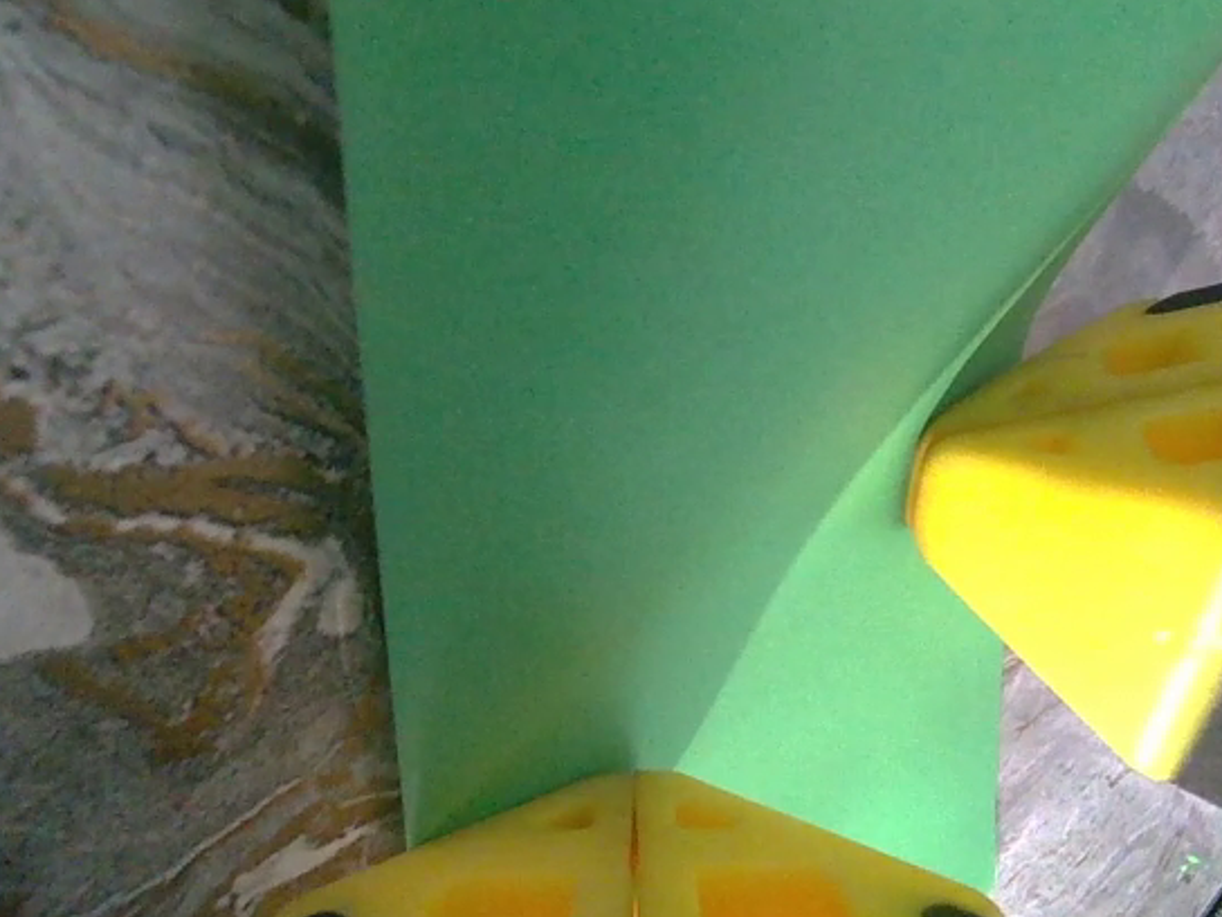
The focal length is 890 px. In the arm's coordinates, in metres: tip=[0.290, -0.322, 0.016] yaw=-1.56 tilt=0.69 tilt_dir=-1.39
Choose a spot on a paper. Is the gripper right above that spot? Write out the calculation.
Paper: at (650, 356)
Going straight down, the gripper lands at: (624, 818)
Error right in the image ≈ 0.001 m
Error up in the image ≈ 0.050 m
Image right, in the arm's axes = (cos(yaw), sin(yaw)) = (cos(-1.56), sin(-1.56)) = (0.011, -1.000)
Image up, in the arm's axes = (-sin(yaw), cos(yaw)) = (1.000, 0.011)
Move = error right * image right + error up * image up = 0.001 * (0.011, -1.000) + 0.050 * (1.000, 0.011) = (0.050, 0.000) m
New position = tip + move = (0.290, -0.322) + (0.050, 0.000) = (0.340, -0.322) m
Length of the move = sqrt(0.050^2 + 0.000^2) = 0.050 m
Lined up (within 0.02 m)? 0.050 >= 0.02, so no
